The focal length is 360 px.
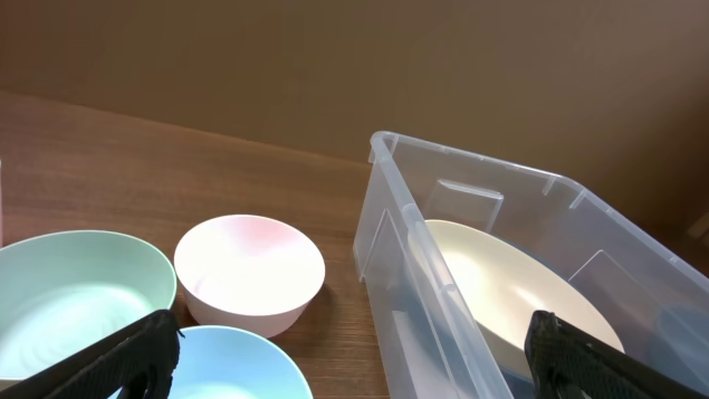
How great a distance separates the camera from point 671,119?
69.3 cm

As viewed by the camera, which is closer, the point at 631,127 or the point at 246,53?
the point at 246,53

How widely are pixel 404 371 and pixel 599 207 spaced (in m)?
0.306

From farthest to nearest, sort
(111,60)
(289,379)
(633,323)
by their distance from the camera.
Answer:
(111,60), (633,323), (289,379)

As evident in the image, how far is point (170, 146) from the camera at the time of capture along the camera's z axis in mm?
506

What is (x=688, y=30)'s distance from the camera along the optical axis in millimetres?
603

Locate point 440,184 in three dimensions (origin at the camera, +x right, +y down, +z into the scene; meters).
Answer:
(0.099, -0.017, 0.419)

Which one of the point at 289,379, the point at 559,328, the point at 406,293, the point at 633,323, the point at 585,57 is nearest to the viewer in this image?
the point at 559,328

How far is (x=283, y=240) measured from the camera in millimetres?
345

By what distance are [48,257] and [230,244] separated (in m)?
0.131

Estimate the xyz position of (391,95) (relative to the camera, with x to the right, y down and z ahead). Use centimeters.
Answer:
(6.0, -16.9, 59.1)

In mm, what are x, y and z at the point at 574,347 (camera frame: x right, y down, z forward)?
(46, 31, 75)

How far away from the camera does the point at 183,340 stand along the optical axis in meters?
0.223

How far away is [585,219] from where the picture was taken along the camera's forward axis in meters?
0.423

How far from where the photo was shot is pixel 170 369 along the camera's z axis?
0.091 m

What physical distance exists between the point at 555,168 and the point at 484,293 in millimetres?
448

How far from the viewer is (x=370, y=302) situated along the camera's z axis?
0.357 metres

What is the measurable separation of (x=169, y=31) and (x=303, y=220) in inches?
12.84

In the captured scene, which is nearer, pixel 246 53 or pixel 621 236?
pixel 621 236

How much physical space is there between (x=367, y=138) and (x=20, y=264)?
480 millimetres

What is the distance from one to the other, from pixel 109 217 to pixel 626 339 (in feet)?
1.725

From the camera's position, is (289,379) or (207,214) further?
(207,214)

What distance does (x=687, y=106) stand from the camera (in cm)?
68.4
